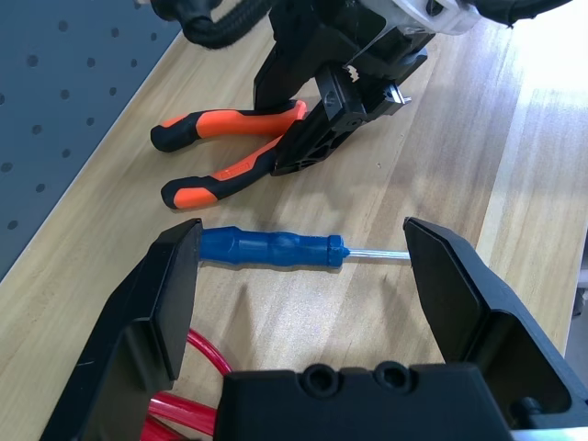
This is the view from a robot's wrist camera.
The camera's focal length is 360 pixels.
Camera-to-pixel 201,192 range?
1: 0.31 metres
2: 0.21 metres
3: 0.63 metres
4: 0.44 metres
2
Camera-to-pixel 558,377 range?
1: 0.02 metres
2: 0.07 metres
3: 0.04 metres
2
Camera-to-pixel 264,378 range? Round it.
0.06 metres.
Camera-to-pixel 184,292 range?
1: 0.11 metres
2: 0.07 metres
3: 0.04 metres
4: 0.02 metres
1
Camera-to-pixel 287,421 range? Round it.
0.05 metres.
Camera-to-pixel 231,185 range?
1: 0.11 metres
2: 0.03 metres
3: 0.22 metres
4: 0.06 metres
3
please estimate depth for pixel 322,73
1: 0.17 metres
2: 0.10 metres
1
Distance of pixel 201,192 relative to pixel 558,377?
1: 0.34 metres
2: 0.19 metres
2
